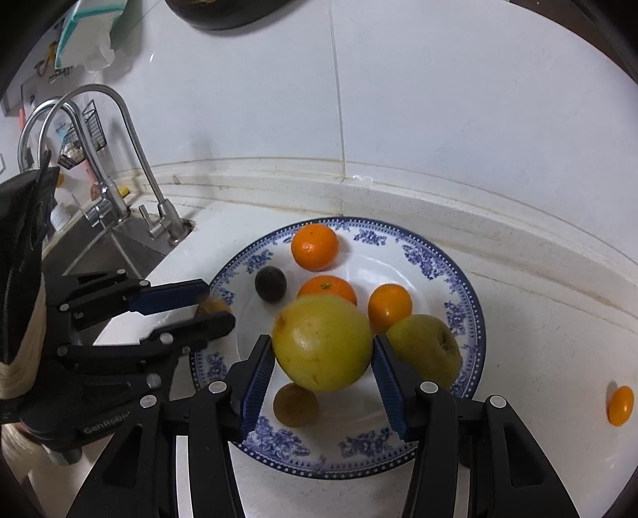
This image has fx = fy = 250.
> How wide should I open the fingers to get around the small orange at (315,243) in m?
Roughly 0.039 meters.
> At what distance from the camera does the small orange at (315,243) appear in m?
Close to 0.194 meters.
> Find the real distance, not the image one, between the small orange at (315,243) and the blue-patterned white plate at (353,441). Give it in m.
Around 0.144 meters, point to point.
